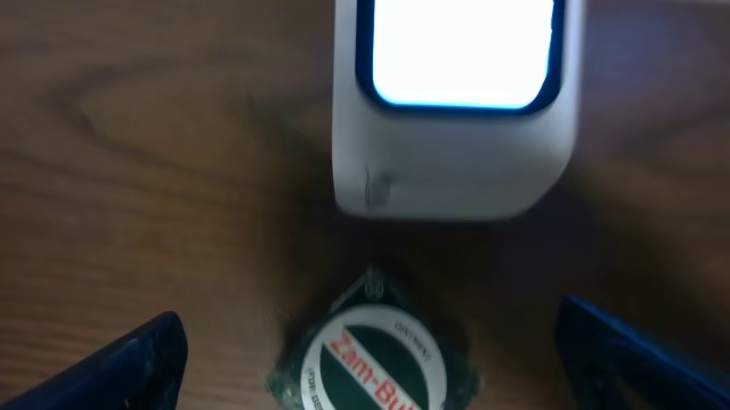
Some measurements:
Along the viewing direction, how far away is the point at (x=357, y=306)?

It's about 6.5 in away.

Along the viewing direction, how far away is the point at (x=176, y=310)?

It's about 6.7 in away.

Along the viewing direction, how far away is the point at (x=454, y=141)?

It's about 4.8 in away.

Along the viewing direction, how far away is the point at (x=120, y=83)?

It's about 7.8 in away.

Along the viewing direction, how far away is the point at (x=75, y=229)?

It's about 7.0 in away.

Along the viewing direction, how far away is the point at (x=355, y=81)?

It's about 4.8 in away.

